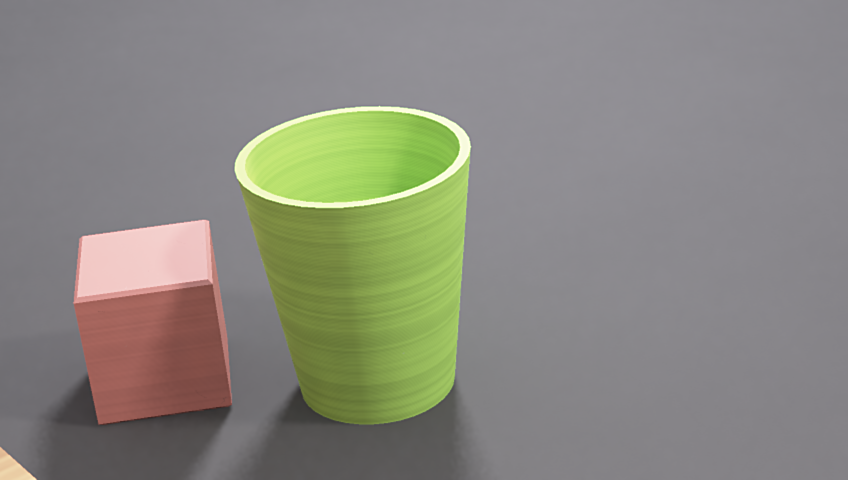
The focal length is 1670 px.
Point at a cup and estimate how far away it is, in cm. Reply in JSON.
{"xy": [363, 257], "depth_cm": 48.7}
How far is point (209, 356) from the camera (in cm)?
52.9
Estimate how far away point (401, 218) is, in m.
0.483
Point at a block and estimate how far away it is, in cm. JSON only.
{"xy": [152, 322], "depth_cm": 52.1}
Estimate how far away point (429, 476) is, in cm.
49.7
